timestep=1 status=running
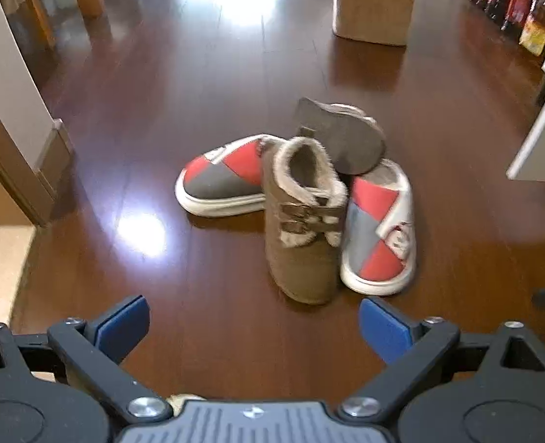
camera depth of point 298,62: 890 mm
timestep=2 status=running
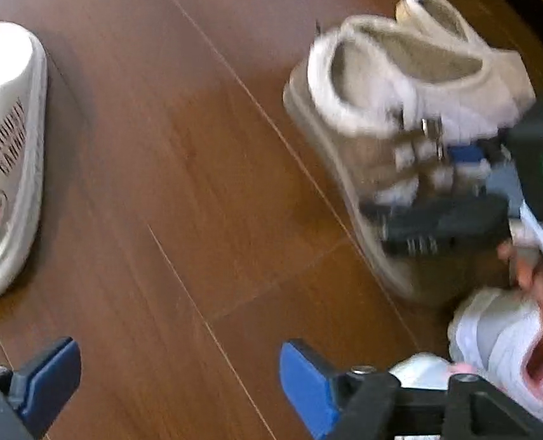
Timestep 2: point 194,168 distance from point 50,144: 122 mm
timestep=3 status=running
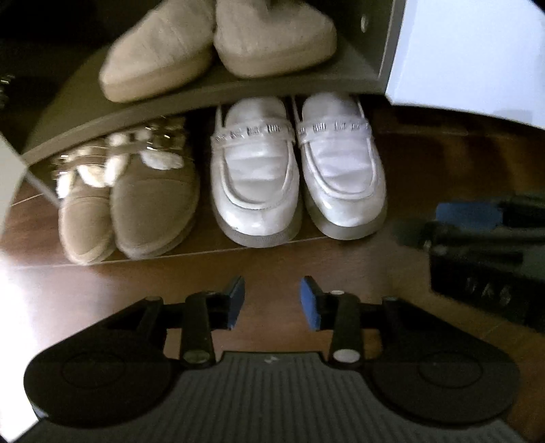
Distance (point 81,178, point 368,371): 325 mm
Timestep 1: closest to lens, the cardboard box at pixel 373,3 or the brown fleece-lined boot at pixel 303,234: The brown fleece-lined boot
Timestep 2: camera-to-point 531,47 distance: 593 mm
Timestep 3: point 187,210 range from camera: 242 mm
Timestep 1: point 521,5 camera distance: 938 mm
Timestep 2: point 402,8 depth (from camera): 498 mm
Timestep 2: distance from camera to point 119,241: 346 mm
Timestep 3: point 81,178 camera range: 235 mm
